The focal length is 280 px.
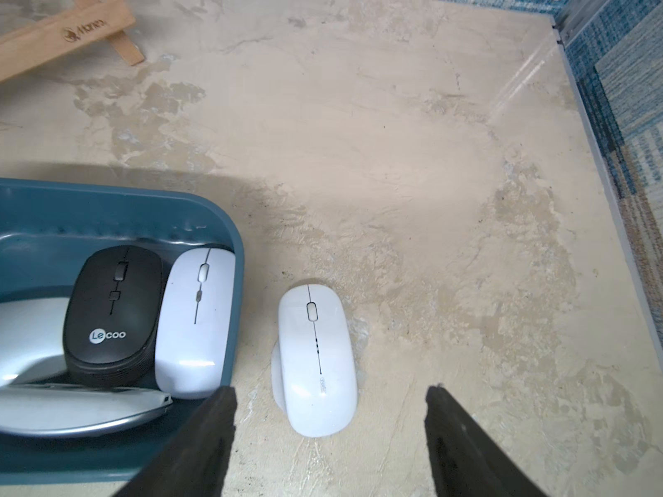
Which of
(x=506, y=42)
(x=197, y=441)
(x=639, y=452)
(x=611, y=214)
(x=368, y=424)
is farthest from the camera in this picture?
(x=506, y=42)

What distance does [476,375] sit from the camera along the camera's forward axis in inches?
10.13

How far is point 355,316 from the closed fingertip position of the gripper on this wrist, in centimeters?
16.5

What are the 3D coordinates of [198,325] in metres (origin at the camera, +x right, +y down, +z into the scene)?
(-0.103, 0.055, 0.216)

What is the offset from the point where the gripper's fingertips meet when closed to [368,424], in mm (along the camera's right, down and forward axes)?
(30, 88, 140)

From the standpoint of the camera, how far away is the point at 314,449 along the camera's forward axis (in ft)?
0.742

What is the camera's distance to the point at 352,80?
1.103ft

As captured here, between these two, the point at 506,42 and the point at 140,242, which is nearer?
the point at 140,242

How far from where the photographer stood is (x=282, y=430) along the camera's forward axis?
22.7cm

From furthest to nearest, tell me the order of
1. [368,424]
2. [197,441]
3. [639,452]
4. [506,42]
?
1. [506,42]
2. [639,452]
3. [368,424]
4. [197,441]

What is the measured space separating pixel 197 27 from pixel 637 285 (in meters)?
0.581

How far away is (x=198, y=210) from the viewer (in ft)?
0.685

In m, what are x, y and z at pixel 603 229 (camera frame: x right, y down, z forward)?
(0.312, -0.020, 0.319)

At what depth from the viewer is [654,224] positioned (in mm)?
351

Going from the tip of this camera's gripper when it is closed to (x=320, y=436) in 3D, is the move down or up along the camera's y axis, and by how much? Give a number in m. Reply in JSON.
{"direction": "down", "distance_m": 0.086}

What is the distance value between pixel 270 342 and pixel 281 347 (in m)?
0.029

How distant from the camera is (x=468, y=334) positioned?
267 millimetres

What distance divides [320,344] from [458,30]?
431 mm

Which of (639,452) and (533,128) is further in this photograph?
(533,128)

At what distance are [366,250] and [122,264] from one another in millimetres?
207

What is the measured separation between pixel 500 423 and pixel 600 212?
25.8 cm

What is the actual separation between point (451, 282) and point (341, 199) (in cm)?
13.5

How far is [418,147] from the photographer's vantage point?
0.320 meters

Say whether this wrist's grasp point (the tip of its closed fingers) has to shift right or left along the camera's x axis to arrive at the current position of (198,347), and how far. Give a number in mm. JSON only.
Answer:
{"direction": "left", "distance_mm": 102}

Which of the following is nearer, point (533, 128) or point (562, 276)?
point (562, 276)

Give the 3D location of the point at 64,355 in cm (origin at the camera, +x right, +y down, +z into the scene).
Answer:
(-18.4, 6.9, 19.3)

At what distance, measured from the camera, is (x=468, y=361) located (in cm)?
26.0
